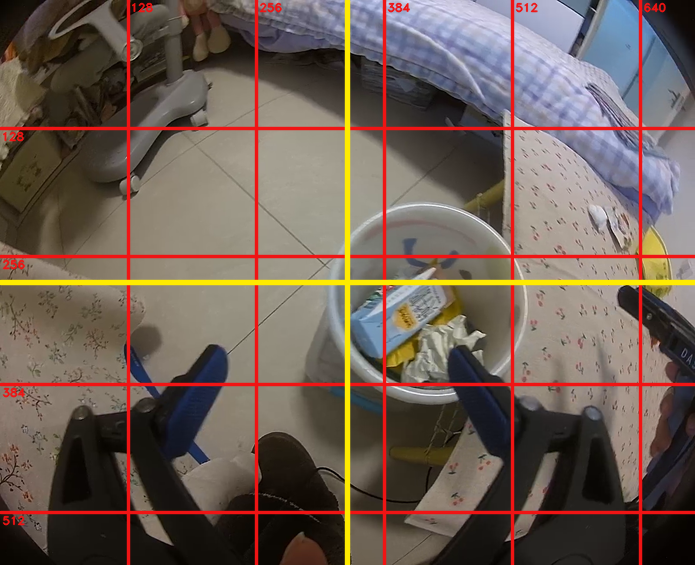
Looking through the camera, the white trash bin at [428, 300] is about 10.9 inches away.
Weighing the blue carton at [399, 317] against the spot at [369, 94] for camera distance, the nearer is the blue carton at [399, 317].
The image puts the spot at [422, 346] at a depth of 10.4 inches.
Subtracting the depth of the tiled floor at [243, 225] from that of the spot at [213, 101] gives 8.1 inches.
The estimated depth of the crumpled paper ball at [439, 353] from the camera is 9.7 inches.
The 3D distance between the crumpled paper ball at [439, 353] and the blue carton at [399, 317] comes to 2.2 inches.
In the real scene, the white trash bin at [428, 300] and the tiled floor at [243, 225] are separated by 18.1 inches, point to point.
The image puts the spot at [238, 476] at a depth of 11.8 inches.
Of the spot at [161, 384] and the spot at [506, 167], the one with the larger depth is the spot at [161, 384].
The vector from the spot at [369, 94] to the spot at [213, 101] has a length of 23.4 inches.
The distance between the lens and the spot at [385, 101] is 31.6 inches.
